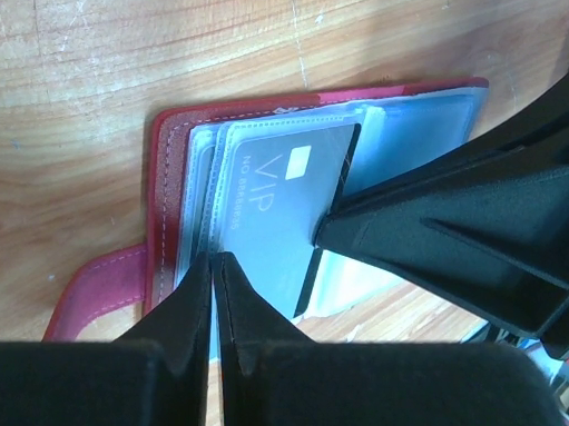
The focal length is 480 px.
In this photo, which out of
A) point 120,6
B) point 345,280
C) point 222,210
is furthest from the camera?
point 345,280

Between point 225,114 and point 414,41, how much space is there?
86mm

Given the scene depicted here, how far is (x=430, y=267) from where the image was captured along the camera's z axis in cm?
18.1

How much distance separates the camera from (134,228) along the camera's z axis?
133 mm

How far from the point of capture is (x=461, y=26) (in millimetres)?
194

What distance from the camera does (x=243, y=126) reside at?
0.435ft

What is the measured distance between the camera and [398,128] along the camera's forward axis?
7.12 inches

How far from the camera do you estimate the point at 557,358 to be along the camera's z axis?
6.69 inches

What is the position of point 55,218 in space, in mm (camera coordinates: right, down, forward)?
(-58, 1, 114)

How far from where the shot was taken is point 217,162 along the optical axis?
13.4cm

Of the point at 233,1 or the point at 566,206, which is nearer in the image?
the point at 233,1

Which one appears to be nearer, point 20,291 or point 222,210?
point 20,291

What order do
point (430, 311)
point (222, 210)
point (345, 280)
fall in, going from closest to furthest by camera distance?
point (222, 210)
point (345, 280)
point (430, 311)

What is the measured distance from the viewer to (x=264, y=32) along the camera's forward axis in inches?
5.17

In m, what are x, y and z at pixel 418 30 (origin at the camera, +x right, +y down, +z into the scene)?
(0.047, -0.065, 0.177)

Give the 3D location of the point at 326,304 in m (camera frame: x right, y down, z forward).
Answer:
(0.017, 0.039, 0.213)

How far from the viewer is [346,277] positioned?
211mm

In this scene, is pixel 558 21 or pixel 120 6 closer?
pixel 120 6

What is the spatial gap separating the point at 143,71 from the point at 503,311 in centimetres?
14.5

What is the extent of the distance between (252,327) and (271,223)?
7.6cm
